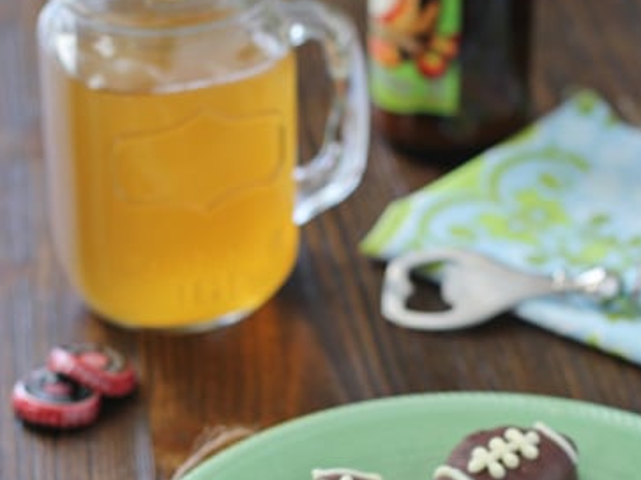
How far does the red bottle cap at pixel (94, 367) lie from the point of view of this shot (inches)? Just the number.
29.6
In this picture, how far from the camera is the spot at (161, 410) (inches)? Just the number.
29.6
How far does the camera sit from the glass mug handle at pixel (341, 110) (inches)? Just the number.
31.6
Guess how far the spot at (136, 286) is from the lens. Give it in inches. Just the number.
30.0
